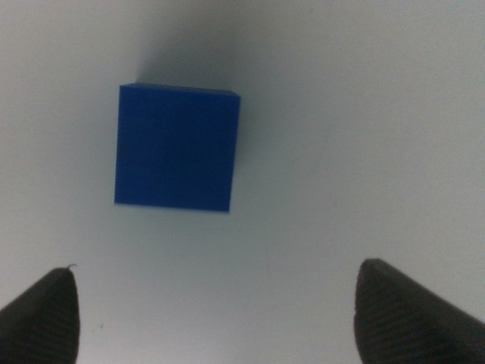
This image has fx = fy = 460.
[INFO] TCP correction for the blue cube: Left 0.013 m; up 0.026 m.
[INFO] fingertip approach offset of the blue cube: 0.081 m.
